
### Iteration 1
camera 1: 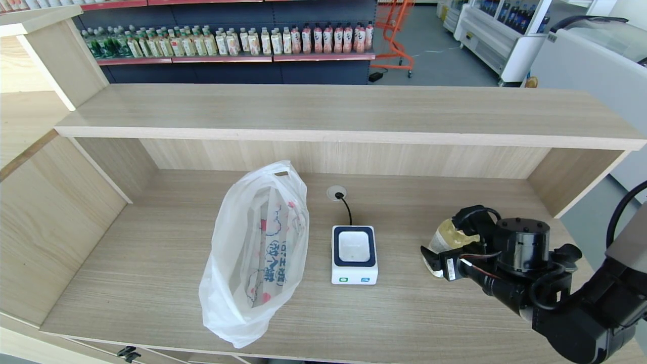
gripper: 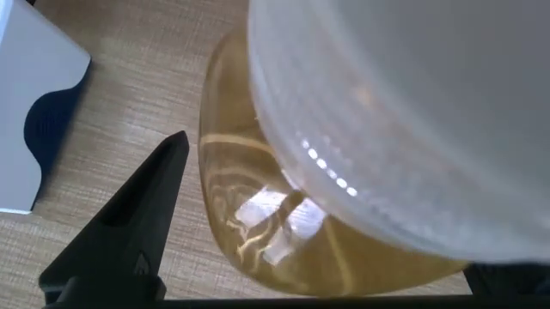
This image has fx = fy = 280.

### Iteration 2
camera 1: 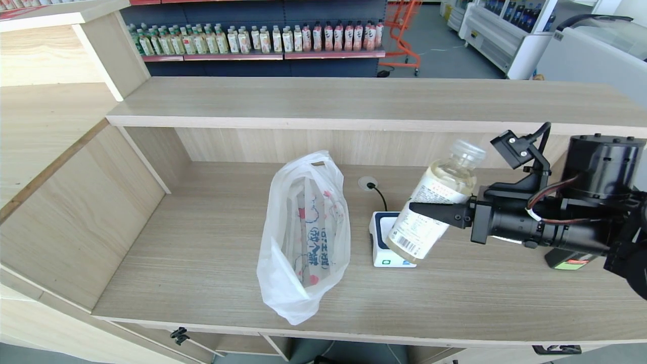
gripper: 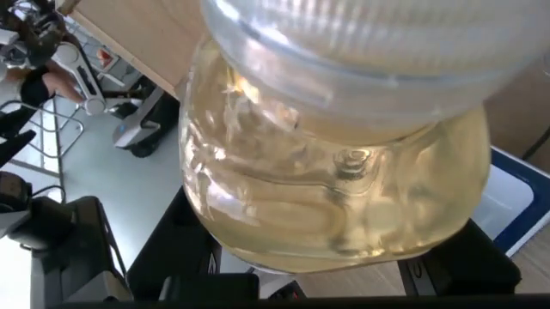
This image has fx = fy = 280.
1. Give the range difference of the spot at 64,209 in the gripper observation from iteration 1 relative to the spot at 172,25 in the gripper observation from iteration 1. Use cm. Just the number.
-3.7
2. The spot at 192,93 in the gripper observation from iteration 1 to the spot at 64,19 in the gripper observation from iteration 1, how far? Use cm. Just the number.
11.1
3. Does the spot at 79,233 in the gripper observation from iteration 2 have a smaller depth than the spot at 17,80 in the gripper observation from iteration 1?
no
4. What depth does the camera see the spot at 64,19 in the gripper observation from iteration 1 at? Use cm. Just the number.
20.6
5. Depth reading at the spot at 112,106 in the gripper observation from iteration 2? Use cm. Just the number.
182.1
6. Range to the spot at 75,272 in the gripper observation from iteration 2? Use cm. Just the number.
48.0
